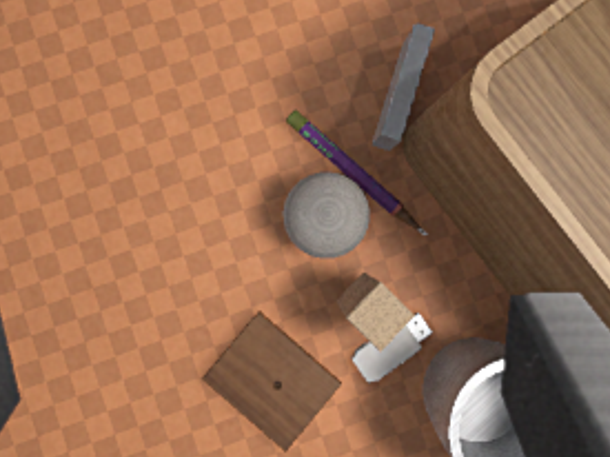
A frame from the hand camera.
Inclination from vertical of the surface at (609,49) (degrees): 90
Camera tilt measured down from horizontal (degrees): 89
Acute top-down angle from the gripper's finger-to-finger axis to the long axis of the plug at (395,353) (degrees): 34
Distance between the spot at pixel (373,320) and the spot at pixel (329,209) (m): 0.07
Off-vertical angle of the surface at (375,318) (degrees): 90
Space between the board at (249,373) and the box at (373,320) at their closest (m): 0.03
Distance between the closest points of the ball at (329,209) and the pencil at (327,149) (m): 0.01
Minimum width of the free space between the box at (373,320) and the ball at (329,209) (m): 0.02
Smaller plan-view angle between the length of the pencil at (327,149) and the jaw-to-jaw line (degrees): 43
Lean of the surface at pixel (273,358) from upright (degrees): 90
